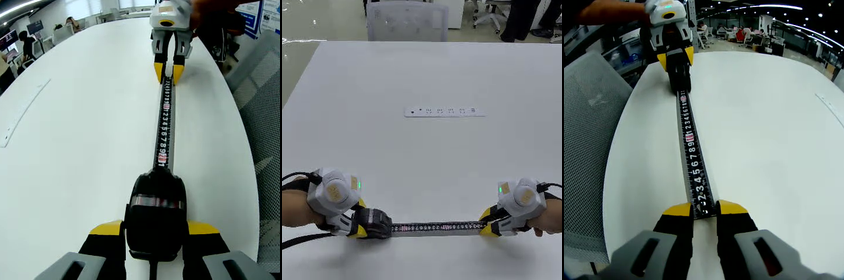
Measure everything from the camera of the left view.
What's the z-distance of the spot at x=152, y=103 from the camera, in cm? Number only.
26.7

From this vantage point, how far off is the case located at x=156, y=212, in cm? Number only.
9.2

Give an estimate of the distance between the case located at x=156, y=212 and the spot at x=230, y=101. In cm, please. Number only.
26.8

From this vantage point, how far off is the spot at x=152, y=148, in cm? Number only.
21.1

